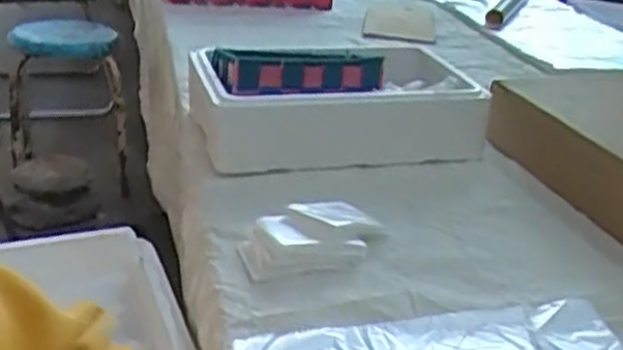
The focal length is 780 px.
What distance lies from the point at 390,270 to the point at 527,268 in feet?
0.398

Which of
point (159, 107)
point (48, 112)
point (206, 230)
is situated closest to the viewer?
point (206, 230)

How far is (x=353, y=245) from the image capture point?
0.693 meters

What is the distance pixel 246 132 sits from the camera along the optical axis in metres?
0.817

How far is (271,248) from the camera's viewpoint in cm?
68.8

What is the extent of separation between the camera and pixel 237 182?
83.5 centimetres

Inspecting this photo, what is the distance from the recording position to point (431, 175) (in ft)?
2.879

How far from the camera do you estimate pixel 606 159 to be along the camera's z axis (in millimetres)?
761

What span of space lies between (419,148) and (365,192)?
0.274 ft

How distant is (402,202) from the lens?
82.3 centimetres

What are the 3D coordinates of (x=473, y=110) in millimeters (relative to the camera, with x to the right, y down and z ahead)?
(180, -72, 867)

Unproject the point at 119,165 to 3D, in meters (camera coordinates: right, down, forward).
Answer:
(-0.468, -0.024, 1.938)

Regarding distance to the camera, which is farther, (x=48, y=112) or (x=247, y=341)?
(x=48, y=112)

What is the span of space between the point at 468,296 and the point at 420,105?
0.877 ft

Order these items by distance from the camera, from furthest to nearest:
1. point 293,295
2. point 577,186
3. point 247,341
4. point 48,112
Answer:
point 48,112
point 577,186
point 293,295
point 247,341

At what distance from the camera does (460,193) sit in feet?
2.739

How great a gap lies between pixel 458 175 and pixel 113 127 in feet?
4.039

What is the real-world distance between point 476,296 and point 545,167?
268 mm

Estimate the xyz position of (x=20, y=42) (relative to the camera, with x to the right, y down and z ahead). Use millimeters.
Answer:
(-677, -307, 1857)

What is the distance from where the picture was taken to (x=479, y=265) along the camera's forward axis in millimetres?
705

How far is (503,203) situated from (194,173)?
0.335m

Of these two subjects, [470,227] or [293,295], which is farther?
[470,227]

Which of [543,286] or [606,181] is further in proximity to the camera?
[606,181]
